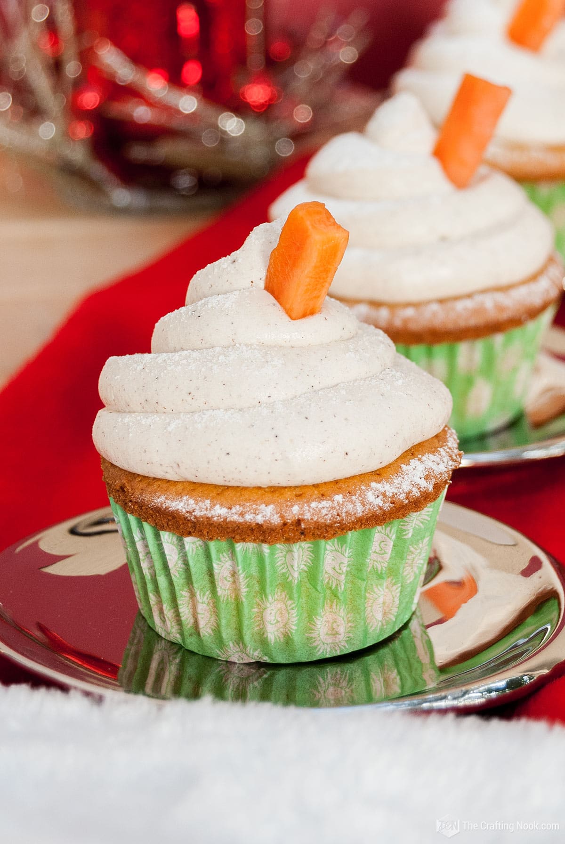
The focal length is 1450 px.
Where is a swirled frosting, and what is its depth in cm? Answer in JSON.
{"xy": [262, 389], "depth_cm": 27.7}
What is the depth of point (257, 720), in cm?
24.8
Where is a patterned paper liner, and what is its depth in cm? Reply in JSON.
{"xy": [280, 588], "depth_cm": 28.5}
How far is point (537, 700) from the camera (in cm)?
27.0
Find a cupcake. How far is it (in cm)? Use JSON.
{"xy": [272, 463], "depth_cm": 27.0}
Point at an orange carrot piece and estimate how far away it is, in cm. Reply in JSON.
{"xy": [305, 259], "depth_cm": 27.3}
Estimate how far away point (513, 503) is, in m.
0.353
